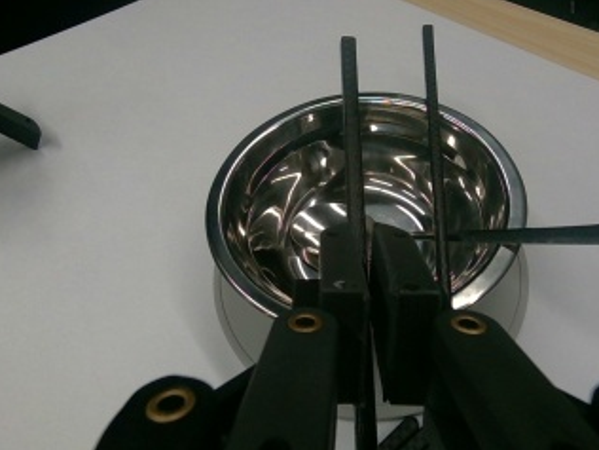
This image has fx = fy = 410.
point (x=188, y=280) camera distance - 22.7 centimetres.
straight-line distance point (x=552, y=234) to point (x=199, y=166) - 21.4 centimetres.
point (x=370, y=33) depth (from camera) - 35.4 centimetres.
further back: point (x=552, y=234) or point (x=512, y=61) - Point (x=512, y=61).
